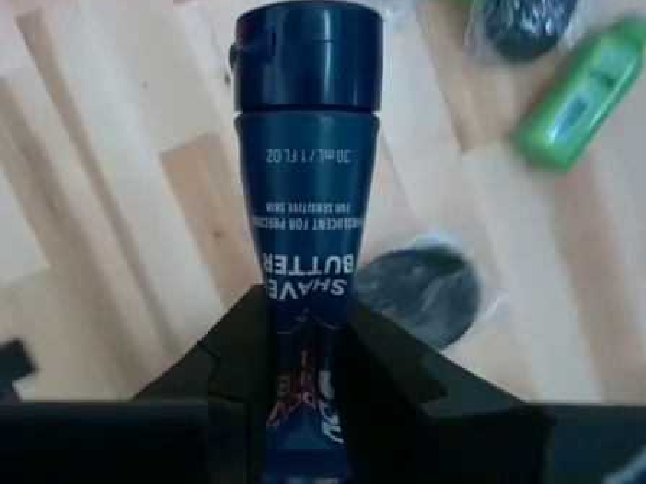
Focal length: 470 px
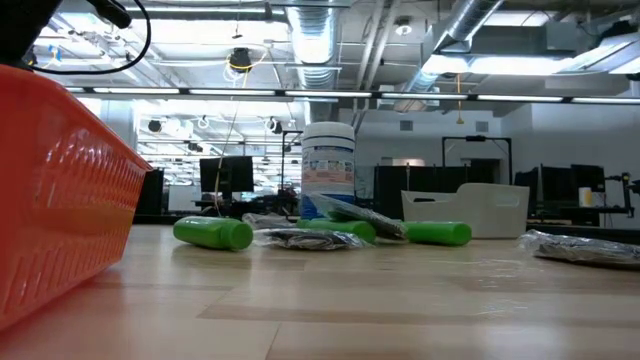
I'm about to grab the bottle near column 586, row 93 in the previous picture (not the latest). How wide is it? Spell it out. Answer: Four centimetres.
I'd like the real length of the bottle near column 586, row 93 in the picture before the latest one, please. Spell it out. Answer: Eleven centimetres.
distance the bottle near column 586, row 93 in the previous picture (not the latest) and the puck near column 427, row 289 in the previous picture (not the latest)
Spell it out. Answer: Fifteen centimetres.
